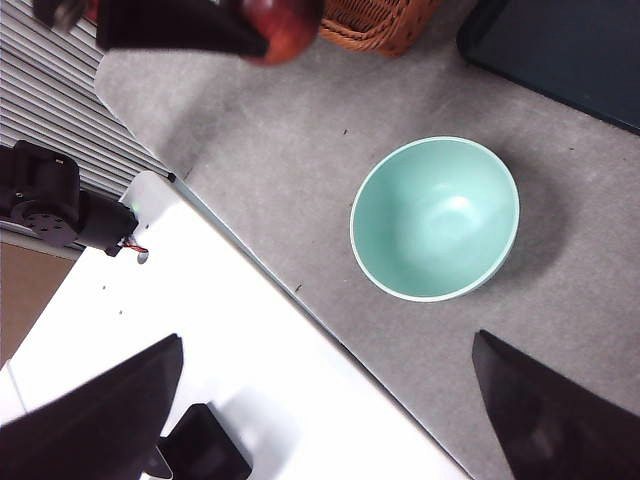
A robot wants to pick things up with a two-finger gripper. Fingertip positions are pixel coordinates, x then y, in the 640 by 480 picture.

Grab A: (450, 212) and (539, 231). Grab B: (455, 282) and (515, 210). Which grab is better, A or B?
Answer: A

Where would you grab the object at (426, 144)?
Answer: [[443, 211], [540, 249]]

